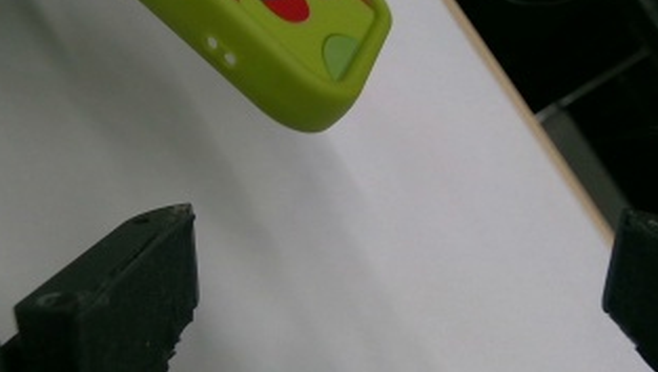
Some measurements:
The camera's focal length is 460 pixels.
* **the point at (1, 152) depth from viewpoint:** 13.3 centimeters
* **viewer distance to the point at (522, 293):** 26.5 centimeters
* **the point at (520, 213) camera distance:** 31.1 centimeters
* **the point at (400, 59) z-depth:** 30.5 centimeters
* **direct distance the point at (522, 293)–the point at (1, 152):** 25.6 centimeters
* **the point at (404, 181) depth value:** 24.4 centimeters
